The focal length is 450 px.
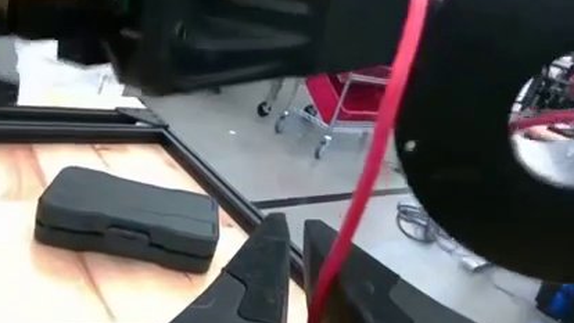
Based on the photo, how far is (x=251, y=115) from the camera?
3.379m

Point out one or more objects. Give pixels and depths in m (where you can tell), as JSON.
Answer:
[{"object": "flat dark case", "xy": [128, 215], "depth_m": 0.382}, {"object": "single red strand", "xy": [325, 289]}, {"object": "round black reel", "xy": [474, 171], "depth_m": 0.096}]

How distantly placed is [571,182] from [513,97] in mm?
22

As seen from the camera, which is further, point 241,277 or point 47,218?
point 47,218

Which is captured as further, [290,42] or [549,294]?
[549,294]

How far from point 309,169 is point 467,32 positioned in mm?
2711

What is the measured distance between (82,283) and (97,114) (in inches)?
12.68

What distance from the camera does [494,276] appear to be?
2288mm

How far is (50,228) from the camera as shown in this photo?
364 millimetres

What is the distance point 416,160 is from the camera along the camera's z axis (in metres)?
0.098

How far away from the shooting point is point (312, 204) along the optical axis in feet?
7.782

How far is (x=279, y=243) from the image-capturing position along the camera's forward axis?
89 mm

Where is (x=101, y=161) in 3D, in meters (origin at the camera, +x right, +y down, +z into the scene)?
(-0.227, 0.000, 0.532)

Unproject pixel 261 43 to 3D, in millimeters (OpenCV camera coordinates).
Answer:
(-7, -31, 118)

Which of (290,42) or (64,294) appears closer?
(290,42)

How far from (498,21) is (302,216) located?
2.154m

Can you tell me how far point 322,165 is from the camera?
9.562 feet

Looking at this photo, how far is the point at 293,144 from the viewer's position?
10.152 feet
